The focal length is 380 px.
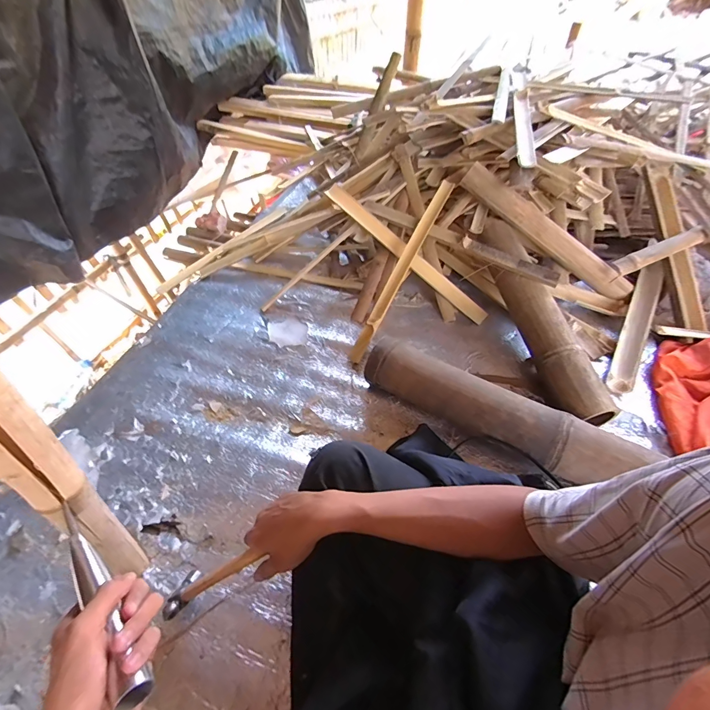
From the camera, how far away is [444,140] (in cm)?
100.3

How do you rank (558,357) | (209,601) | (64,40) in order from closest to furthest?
(209,601) → (558,357) → (64,40)

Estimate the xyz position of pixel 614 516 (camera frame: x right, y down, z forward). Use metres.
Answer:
(0.216, 0.134, 0.313)

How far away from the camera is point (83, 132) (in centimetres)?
109.1

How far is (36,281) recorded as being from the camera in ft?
3.59

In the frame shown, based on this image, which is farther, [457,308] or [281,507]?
[457,308]

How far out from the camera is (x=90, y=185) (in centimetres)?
114.8

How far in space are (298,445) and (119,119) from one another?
114.3cm

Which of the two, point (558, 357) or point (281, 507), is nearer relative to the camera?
point (281, 507)

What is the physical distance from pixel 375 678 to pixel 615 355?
777mm

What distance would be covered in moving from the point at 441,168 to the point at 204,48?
1.08 metres

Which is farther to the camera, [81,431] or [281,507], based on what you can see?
[81,431]

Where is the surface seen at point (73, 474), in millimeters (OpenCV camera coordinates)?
(-335, 142, 447)

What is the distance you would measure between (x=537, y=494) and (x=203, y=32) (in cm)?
179.1

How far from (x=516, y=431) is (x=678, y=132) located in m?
1.09

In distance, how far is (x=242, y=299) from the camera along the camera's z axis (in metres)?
1.01

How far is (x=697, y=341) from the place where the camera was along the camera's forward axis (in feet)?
2.67

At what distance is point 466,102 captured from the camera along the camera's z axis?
97.1 cm

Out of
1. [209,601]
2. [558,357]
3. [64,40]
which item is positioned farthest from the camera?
[64,40]

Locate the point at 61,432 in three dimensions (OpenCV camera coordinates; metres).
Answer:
(-0.578, 0.153, 0.739)

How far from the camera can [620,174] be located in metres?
1.13

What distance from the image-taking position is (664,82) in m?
1.16

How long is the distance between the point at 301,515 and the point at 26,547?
0.52m
